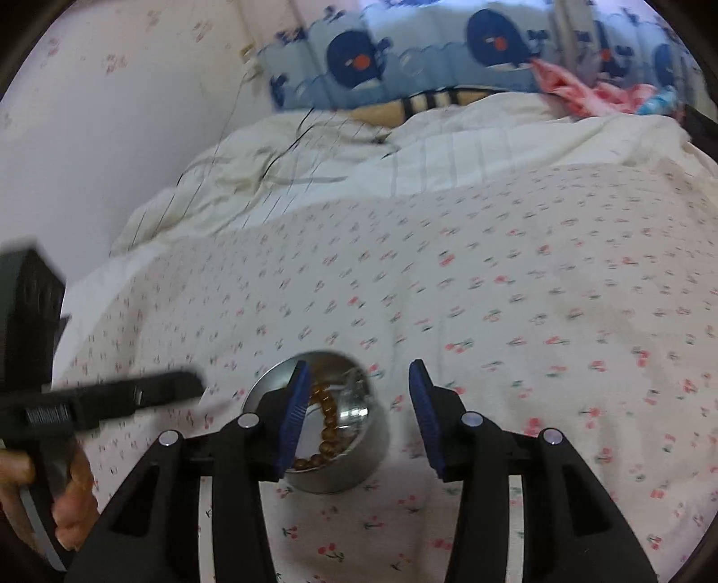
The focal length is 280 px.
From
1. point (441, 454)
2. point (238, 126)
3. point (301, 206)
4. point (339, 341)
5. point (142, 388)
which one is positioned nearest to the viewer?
point (441, 454)

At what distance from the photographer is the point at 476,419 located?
0.07 metres

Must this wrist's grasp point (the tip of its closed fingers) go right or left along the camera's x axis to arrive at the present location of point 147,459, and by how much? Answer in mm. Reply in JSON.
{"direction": "left", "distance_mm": 59}

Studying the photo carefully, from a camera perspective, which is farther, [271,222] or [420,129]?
[420,129]

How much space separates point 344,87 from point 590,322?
965mm

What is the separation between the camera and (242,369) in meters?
0.27

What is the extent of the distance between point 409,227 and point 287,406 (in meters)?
0.30

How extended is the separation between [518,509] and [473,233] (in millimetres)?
275

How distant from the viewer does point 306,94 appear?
76.4cm

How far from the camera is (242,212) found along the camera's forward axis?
2.132 ft

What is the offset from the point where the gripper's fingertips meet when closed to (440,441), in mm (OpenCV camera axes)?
(21, 2, -62)

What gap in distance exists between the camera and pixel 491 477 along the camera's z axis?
0.05m

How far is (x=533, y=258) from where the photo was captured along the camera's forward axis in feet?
0.79

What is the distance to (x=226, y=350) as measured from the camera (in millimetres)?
290

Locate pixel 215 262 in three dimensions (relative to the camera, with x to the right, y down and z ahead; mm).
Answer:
(-292, -78, 498)

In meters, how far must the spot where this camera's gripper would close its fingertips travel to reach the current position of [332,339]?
0.14

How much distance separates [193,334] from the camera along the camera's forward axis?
1.042ft

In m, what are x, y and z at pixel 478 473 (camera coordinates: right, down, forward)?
(0.028, 0.041, 0.052)

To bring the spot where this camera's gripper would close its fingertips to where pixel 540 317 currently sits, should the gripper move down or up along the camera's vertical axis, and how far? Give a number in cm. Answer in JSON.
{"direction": "up", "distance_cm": 2.3}

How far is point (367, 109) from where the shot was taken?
2.403ft

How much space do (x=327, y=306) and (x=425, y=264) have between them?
0.378 ft

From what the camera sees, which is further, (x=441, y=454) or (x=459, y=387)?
(x=459, y=387)

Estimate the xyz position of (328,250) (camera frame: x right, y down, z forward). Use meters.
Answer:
(-0.044, -0.069, 0.373)

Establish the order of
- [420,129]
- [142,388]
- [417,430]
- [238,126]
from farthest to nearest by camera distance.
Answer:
[238,126]
[420,129]
[417,430]
[142,388]

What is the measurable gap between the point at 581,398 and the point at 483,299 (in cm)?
12.6

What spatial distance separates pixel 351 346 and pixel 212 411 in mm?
157

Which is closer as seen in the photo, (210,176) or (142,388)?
(142,388)
